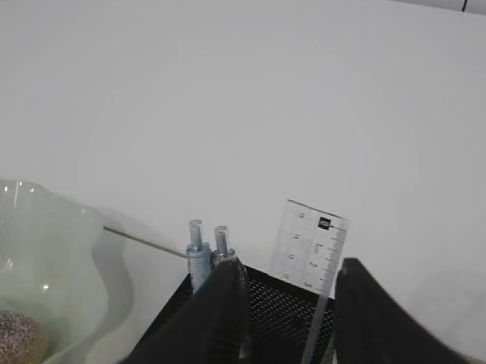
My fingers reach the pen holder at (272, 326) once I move 0.01 m left, 0.07 m down and 0.06 m forward.
